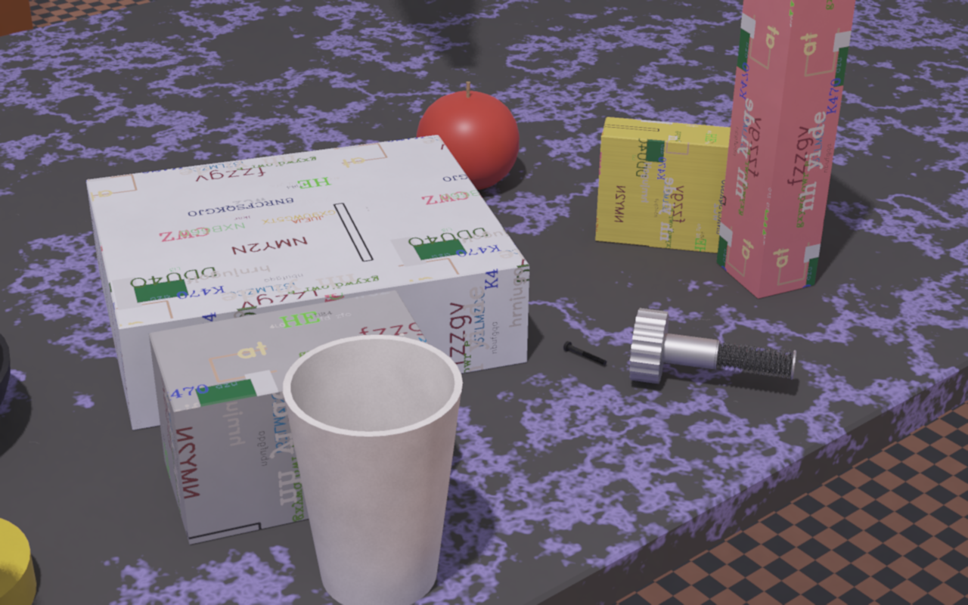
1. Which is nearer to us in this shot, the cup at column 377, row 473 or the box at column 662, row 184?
The cup.
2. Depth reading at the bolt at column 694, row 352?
78.5 cm.
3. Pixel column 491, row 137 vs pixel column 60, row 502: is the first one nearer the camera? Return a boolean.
False
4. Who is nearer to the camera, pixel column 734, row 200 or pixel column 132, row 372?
Pixel column 132, row 372.
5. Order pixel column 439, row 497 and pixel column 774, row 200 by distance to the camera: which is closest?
Pixel column 439, row 497.
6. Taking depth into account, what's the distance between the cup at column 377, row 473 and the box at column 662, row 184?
36.7 cm.
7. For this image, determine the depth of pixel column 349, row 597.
64.8 cm.
